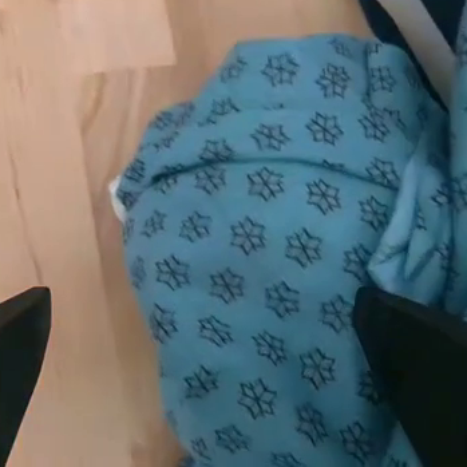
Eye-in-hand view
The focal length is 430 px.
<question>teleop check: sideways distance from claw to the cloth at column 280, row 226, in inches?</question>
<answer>0.7 inches to the right</answer>
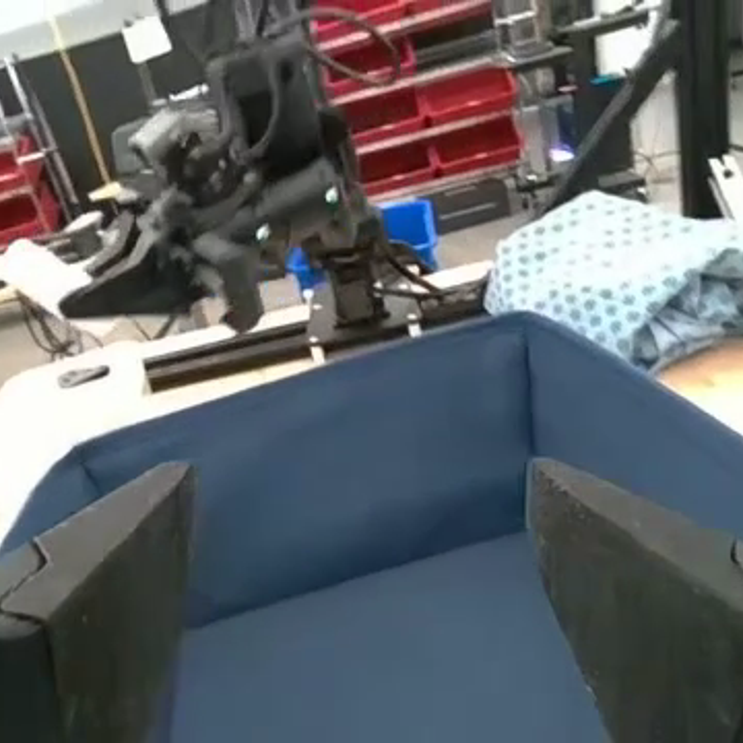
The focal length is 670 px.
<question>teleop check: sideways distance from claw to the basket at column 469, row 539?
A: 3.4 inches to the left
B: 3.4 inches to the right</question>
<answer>B: 3.4 inches to the right</answer>
